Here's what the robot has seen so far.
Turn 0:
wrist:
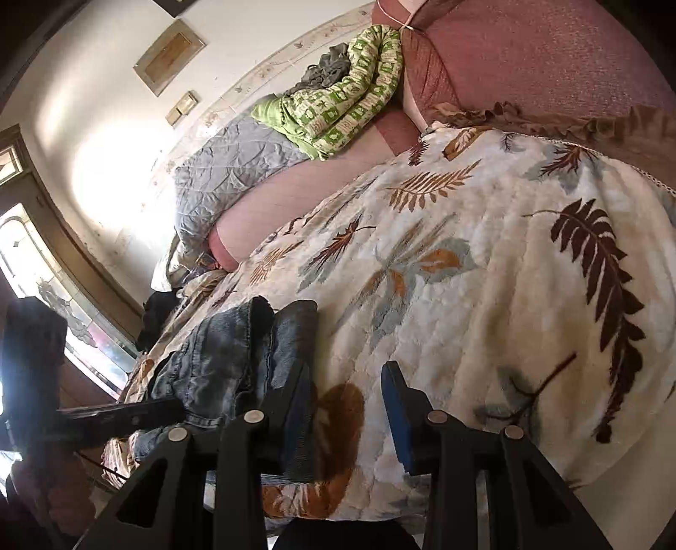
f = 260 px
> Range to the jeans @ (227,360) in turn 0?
Approx. 22.4 centimeters
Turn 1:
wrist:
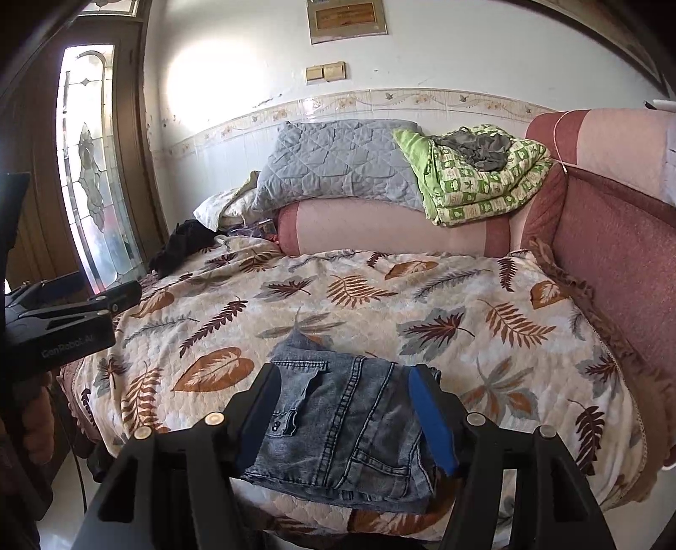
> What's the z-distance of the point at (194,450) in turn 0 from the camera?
Approx. 5.8 centimeters
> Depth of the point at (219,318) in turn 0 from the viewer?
Approx. 27.6 centimeters
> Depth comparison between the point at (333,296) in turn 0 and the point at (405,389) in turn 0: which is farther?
The point at (333,296) in turn 0
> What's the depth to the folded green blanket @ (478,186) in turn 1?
Approx. 59.8 centimeters
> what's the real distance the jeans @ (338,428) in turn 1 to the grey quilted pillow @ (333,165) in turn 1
Approx. 74.9 centimeters
